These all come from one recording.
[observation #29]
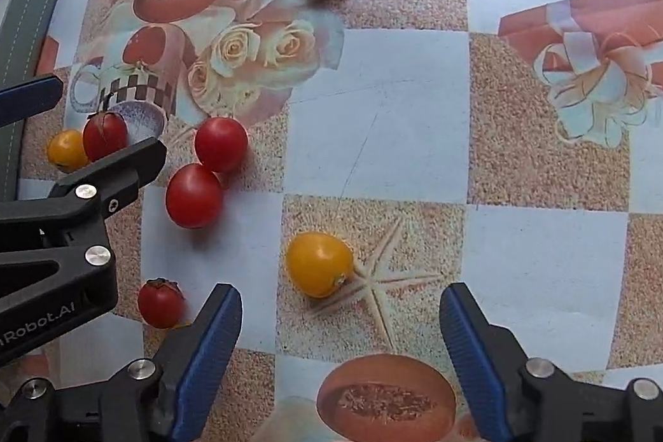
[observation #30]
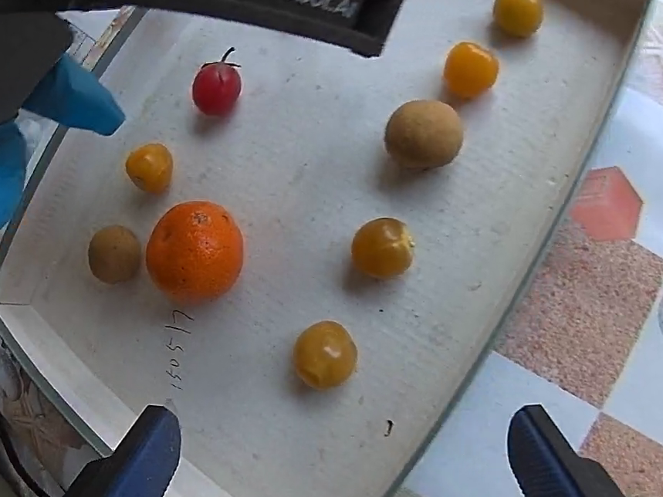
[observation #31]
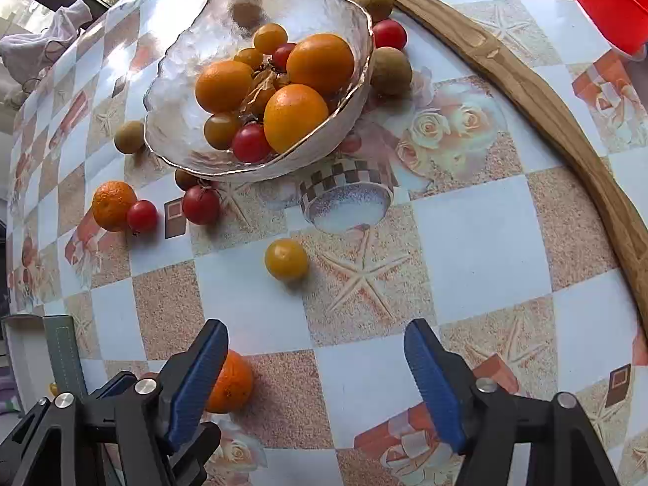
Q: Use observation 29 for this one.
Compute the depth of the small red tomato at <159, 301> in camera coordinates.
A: Along the camera's viewing axis, the small red tomato at <159, 301> is 0.135 m out.
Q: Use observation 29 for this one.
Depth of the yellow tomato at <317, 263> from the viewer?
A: The distance between the lens and the yellow tomato at <317, 263> is 0.123 m.
